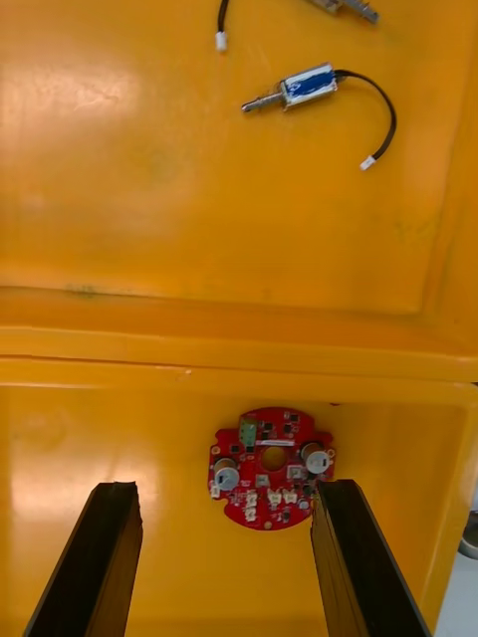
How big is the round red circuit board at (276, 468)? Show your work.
Actual size: about 9.0 cm
Edge pixels: (209, 468), (333, 468)
Size in pixels = 333 - 209 = 124 px
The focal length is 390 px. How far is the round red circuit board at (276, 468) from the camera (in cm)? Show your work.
Distance = focal length * actual size / size in pixels = 390 * 9.0 / 124 = 28.3 cm
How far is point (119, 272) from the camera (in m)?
0.247
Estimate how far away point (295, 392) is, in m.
0.204
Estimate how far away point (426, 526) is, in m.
0.246
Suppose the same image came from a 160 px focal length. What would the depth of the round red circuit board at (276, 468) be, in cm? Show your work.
Distance = focal length * actual size / size in pixels = 160 * 9.0 / 124 = 11.6 cm
